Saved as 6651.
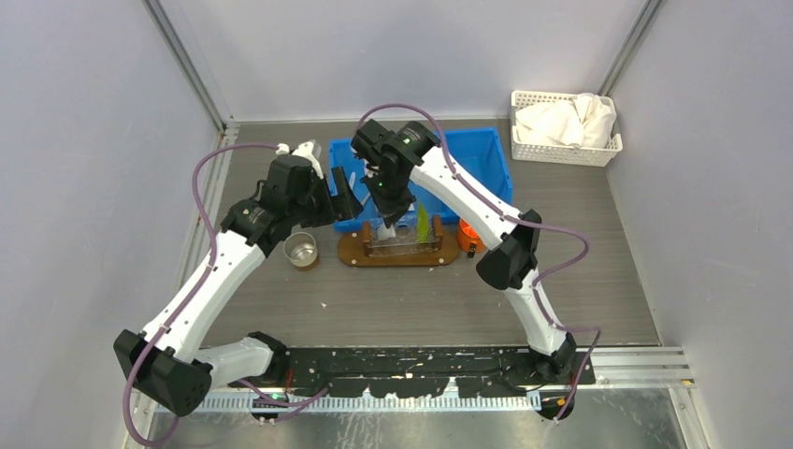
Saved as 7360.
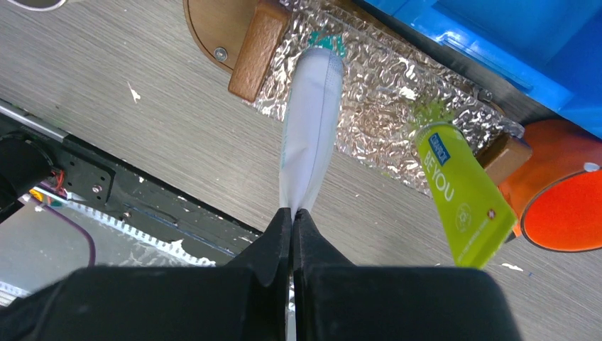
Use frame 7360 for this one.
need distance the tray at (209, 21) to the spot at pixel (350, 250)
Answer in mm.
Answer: 319
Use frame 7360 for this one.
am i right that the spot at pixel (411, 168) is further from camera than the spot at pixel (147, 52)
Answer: nope
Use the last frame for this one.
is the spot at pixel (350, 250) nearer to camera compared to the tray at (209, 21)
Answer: nope
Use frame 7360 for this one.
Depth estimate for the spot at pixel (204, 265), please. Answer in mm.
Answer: 481
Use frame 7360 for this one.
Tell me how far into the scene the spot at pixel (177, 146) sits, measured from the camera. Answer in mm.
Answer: 360
